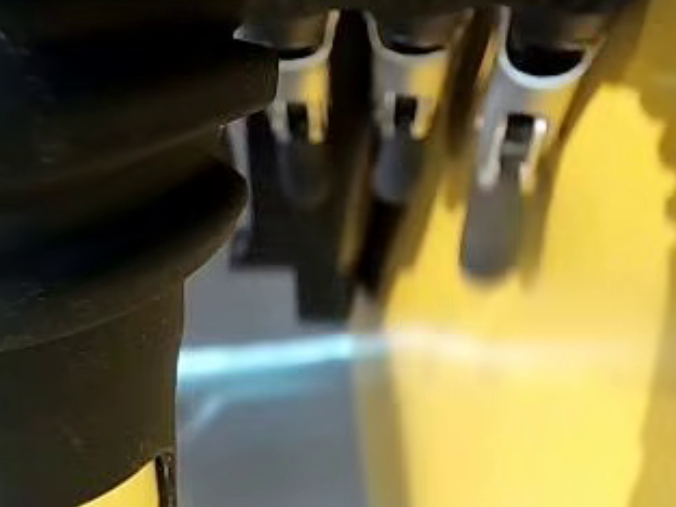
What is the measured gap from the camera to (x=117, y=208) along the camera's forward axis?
0.219ft

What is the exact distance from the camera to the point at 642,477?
16.3 cm

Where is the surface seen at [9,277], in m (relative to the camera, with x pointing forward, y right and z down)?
(0.061, -0.031, 0.002)

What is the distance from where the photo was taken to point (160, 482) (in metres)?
0.080

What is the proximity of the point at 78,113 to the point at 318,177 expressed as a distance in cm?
12.7

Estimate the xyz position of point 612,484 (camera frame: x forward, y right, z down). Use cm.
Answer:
(16.9, 7.0, 5.9)

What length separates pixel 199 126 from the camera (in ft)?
0.198

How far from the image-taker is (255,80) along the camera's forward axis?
6.0cm

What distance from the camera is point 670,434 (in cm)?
16.2

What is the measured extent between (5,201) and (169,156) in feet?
0.053

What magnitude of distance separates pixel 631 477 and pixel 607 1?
0.121m

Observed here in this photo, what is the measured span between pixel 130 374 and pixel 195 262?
0.048ft

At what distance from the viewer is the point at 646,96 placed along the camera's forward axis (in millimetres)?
158

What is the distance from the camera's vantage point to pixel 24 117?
0.175ft

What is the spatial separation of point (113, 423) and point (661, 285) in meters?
0.138

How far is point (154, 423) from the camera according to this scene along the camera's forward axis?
81mm

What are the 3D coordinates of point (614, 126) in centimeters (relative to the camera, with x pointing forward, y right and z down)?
(17.2, 7.1, -3.3)
